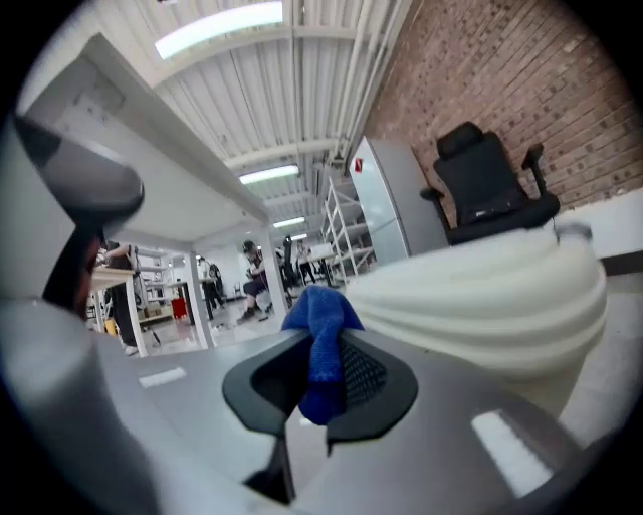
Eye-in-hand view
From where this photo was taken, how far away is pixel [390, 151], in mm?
1224

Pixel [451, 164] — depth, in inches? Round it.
30

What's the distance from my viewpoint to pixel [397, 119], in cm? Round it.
134

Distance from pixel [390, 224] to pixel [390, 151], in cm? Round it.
74

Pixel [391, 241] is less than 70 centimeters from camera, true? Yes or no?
no

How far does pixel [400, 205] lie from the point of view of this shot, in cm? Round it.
114

